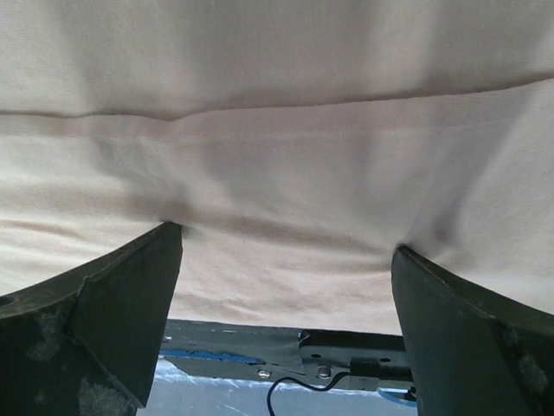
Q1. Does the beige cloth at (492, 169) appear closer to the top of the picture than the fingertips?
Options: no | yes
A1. yes

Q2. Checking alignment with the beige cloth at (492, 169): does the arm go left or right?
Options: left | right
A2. right

